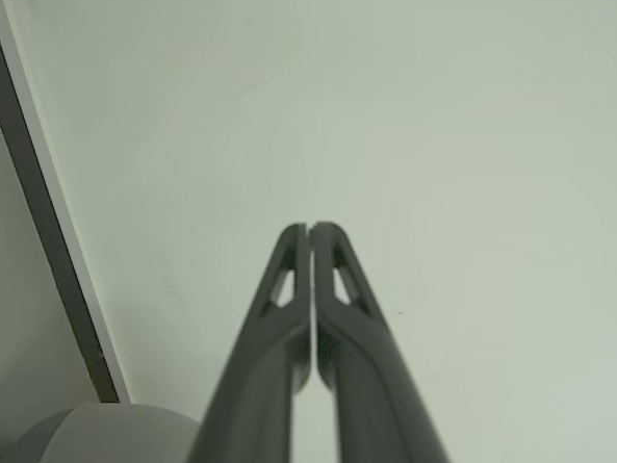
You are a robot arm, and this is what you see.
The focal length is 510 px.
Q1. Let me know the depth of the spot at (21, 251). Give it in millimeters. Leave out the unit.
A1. 804

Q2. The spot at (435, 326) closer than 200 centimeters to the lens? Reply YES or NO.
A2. YES

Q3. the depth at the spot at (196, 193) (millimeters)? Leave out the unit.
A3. 793

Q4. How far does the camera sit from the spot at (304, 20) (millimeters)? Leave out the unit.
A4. 650

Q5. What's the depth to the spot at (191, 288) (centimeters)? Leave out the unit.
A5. 89.4

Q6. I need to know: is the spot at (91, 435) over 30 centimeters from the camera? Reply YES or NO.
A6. YES

